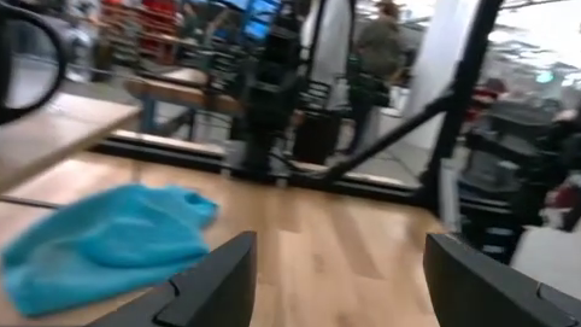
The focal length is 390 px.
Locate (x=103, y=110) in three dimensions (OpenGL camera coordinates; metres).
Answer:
(-0.203, 0.057, -0.437)

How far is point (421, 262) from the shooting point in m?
0.561

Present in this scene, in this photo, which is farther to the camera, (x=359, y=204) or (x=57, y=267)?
(x=359, y=204)

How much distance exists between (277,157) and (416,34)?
15.955 ft

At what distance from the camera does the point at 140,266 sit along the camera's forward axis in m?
0.406

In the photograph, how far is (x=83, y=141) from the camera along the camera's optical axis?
0.334 meters

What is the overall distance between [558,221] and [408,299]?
57.6 centimetres

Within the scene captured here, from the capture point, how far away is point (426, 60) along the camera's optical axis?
4953 millimetres

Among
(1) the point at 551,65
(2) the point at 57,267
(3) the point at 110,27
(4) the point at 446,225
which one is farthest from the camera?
(3) the point at 110,27

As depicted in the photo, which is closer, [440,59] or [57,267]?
[57,267]

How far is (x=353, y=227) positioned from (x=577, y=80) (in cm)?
534.1

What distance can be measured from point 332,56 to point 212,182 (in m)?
0.304

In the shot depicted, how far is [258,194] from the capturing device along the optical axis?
697 millimetres

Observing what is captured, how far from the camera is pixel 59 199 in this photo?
1.766ft

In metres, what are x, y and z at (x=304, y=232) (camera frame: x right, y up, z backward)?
(0.021, -0.104, -0.588)

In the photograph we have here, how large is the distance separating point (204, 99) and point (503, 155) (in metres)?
1.257

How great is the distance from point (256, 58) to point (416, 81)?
15.852 ft

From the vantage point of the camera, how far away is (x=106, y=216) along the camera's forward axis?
0.445m

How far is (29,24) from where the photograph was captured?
26.8cm

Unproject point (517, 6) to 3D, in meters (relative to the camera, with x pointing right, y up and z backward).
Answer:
(2.914, 2.010, -4.917)

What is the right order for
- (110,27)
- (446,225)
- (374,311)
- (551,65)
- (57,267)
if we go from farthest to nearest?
(110,27), (551,65), (446,225), (374,311), (57,267)

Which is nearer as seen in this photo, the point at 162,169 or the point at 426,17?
the point at 162,169

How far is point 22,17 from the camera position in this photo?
266 millimetres
